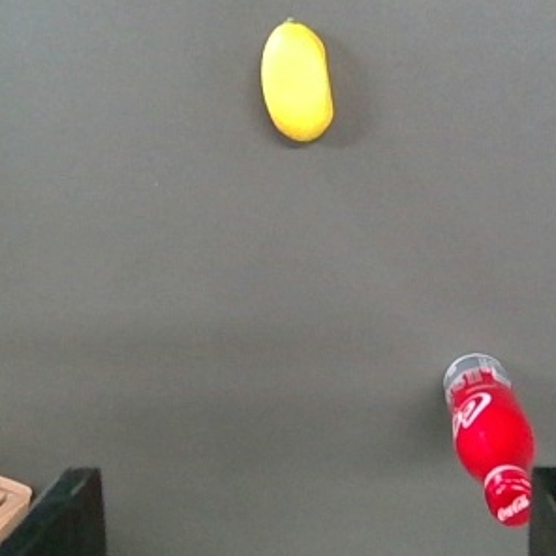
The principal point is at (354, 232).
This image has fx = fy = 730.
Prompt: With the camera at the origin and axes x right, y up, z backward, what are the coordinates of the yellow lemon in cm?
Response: [-4.0, 10.6, -51.7]

